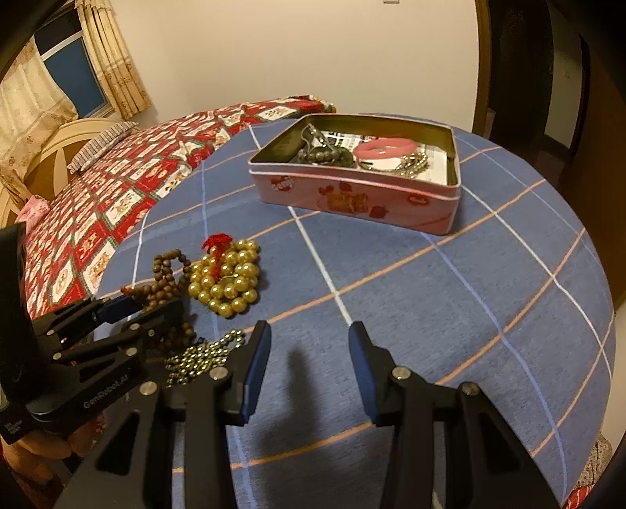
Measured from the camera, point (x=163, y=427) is 5 centimetres away.
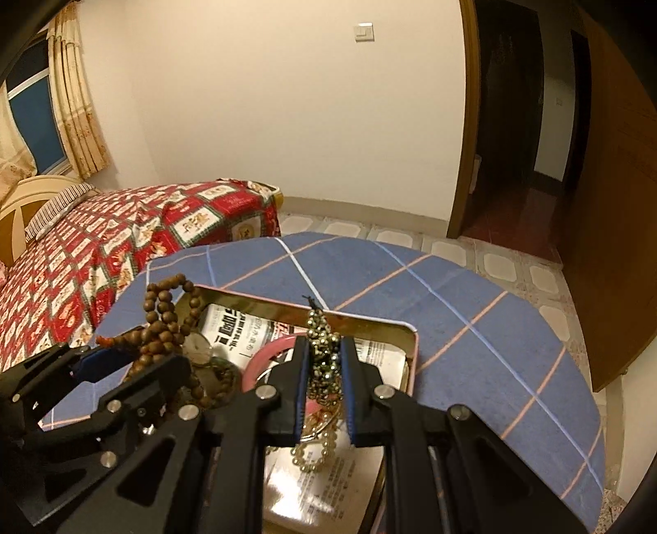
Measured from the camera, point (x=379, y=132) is 102 centimetres away.
